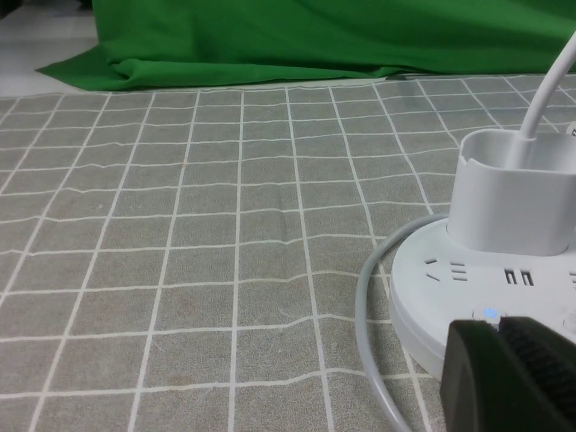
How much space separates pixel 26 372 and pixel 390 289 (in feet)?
0.682

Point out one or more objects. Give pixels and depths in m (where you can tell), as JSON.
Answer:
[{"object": "blue-lit button", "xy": [489, 314]}, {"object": "desk lamp", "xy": [518, 288], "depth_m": 0.289}]

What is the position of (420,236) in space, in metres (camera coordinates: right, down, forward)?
(0.081, 0.012, 0.329)

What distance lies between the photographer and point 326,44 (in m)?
0.612

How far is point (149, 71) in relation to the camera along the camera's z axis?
59.7 centimetres

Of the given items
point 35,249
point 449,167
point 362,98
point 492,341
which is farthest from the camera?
point 362,98

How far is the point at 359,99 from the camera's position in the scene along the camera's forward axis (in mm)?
565

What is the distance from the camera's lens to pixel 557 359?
0.098 meters

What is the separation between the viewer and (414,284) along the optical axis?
0.964 ft

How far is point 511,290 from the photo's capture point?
0.945 feet

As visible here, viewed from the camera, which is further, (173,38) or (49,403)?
(173,38)

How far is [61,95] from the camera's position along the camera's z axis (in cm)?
59.7

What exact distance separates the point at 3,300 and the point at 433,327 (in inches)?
9.98

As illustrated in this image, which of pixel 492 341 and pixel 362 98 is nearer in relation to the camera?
pixel 492 341

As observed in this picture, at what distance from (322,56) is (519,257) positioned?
381mm

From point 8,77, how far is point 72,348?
472 mm

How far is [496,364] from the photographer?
0.096 meters

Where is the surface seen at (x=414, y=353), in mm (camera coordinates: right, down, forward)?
(66, 72, 284)
